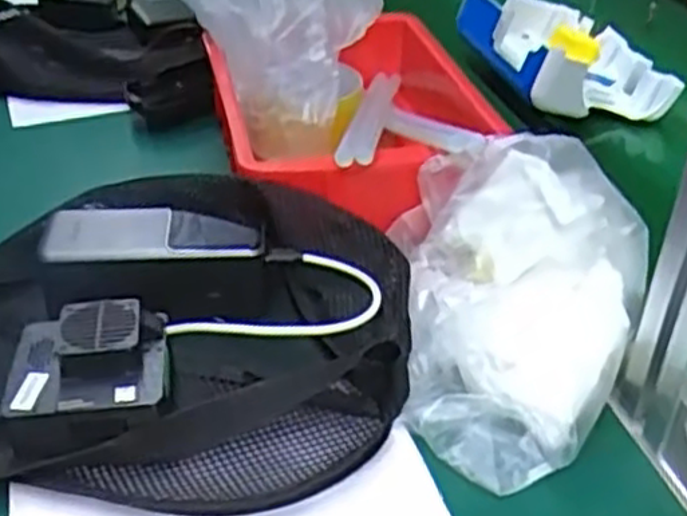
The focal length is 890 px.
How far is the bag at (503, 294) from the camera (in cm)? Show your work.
Edges: (517, 134), (517, 492)
True size ≈ 19.0 cm
Size in pixels = 492 - 134 = 358 px
Depth = focal length · true size / size in pixels = 890 · 19.0 / 358 = 47.2 cm
